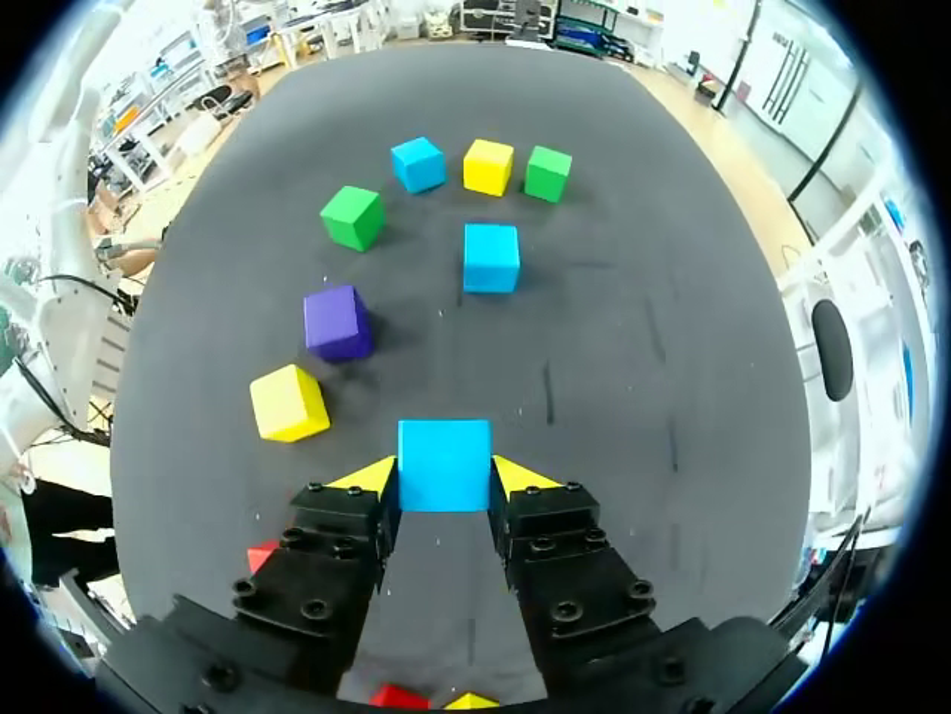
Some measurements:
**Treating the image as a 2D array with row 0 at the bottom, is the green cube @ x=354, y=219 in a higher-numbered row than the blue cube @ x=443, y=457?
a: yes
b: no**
a

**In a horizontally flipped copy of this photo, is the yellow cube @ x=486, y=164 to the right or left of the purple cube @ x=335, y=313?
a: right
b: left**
b

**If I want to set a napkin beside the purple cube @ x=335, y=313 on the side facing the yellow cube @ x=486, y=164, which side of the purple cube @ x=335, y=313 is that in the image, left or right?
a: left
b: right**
b

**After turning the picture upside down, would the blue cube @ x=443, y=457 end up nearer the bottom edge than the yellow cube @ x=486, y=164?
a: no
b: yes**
a

